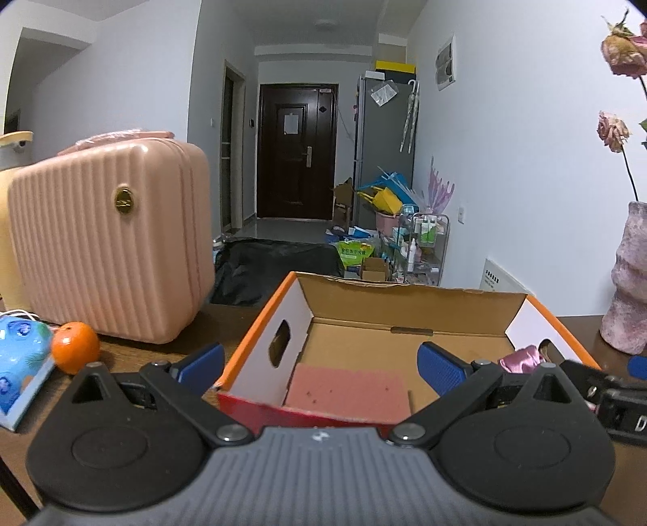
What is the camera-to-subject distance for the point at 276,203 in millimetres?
4604

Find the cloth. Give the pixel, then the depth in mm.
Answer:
(522, 360), 238 mm

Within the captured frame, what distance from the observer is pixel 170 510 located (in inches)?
1.30

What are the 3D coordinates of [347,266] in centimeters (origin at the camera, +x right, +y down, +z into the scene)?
(20.5, -2.9, 243.9)

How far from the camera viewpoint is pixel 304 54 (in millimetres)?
3524

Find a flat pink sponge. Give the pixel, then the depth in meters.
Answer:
(348, 391), 0.236 meters

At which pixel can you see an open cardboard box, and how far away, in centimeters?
(409, 300), 37.4 centimeters

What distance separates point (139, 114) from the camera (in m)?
2.067

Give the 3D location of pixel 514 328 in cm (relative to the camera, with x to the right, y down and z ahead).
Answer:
(26.6, 8.0, 35.2)

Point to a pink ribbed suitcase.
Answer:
(109,239)

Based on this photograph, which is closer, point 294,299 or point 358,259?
point 294,299

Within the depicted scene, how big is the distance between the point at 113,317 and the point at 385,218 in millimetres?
2364

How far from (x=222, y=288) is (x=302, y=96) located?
3924mm

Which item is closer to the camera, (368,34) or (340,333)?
(340,333)

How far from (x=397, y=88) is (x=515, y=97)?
1.752 meters

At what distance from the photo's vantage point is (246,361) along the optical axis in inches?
8.70

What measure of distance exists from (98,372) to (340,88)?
472.5 cm

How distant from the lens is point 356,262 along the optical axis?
2.413 m

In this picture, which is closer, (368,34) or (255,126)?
(368,34)

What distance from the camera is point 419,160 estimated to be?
245.9 centimetres

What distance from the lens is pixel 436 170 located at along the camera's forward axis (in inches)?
79.70
